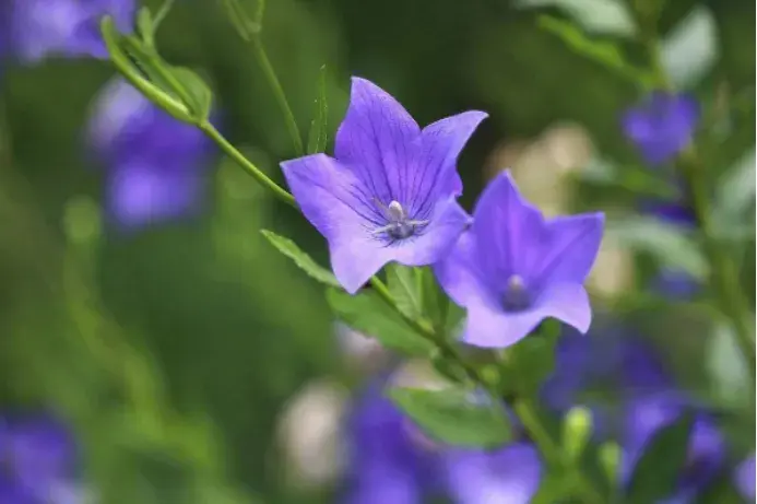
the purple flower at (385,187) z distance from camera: 48.3 centimetres
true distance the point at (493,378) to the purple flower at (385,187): 8.6 centimetres
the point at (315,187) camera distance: 45.3 centimetres
